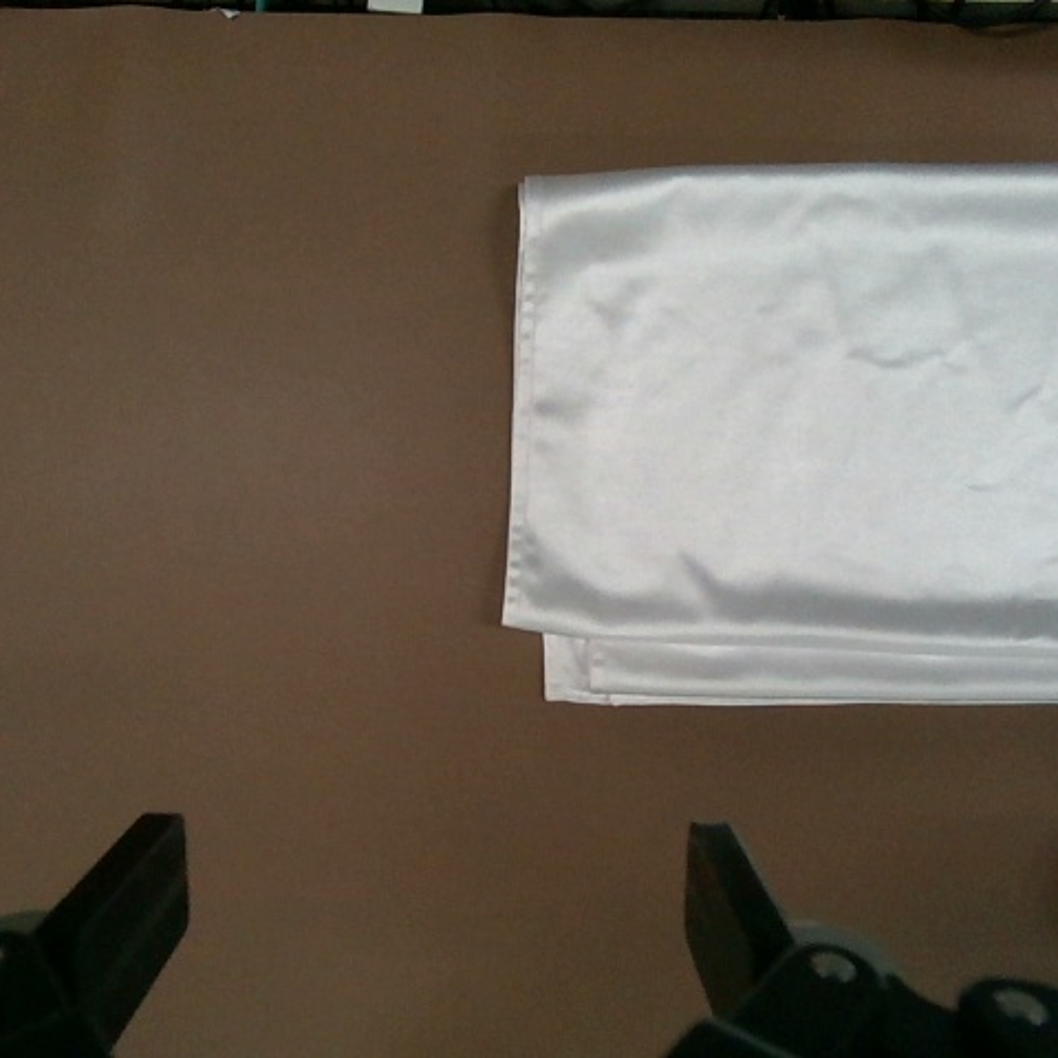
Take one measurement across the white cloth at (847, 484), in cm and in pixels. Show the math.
Real span ≈ 35.8 cm
Opposite edges: (847, 166), (847, 702)
Apparent span = 702 - 166 = 536 px
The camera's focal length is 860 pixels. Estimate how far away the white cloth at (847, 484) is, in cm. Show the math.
Depth = focal length × real span / apparent span = 860 × 35.8 / 536 = 57.4 cm
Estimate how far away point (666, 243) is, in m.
0.571
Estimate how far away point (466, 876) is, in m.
0.601
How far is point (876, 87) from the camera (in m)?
0.568
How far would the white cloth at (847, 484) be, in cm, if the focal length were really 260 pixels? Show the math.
Depth = focal length × real span / apparent span = 260 × 35.8 / 536 = 17.4 cm
